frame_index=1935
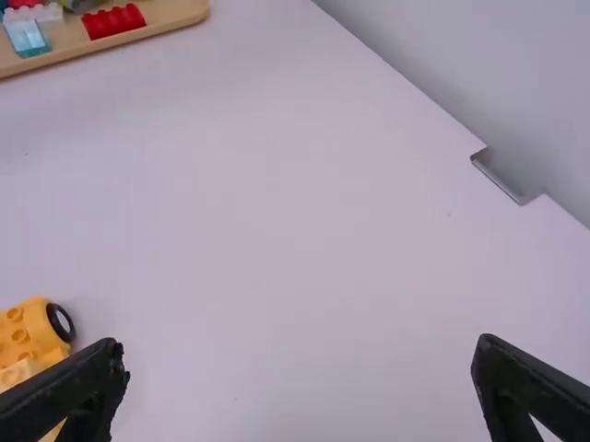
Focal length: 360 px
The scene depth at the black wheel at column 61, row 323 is 23 centimeters.
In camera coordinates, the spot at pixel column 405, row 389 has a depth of 23 centimeters.
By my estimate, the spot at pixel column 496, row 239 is 29 centimeters from the camera.
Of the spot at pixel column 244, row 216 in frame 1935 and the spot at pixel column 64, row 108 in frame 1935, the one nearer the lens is the spot at pixel column 244, row 216 in frame 1935.
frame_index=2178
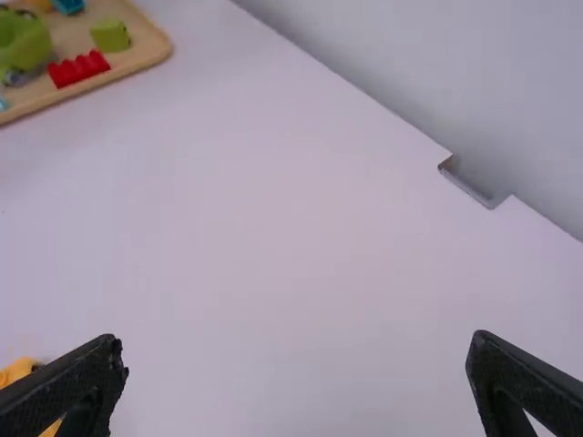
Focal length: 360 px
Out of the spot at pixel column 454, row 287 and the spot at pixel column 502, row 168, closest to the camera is the spot at pixel column 454, row 287.
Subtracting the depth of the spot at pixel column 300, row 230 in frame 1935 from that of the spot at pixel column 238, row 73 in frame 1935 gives 11 centimeters.
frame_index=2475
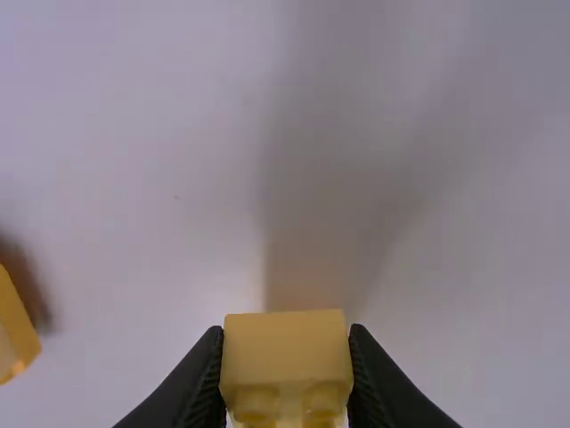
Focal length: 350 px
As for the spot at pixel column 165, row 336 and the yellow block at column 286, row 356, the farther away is the spot at pixel column 165, row 336.
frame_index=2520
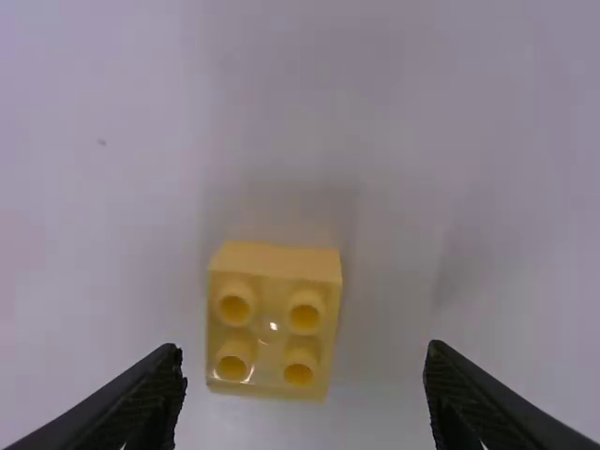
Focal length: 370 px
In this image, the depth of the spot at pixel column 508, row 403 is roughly 6 centimeters.
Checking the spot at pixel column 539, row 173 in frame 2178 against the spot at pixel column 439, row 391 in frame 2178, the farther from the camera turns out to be the spot at pixel column 539, row 173 in frame 2178.
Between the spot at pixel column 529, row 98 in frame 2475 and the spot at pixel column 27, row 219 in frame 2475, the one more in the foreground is the spot at pixel column 529, row 98 in frame 2475.
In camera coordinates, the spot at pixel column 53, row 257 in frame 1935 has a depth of 27 centimeters.
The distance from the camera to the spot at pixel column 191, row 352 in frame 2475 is 8 centimeters.
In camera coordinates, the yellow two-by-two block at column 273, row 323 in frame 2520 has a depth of 9 centimeters.
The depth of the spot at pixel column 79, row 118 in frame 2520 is 10 centimeters.
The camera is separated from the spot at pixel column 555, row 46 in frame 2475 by 8 centimeters.
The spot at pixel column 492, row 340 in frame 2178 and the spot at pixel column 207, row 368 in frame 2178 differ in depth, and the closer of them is the spot at pixel column 492, row 340 in frame 2178.
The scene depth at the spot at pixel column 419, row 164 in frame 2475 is 9 centimeters.
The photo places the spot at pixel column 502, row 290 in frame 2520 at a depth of 11 centimeters.
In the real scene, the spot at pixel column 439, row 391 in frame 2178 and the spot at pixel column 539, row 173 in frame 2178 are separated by 22 centimeters, point to point.
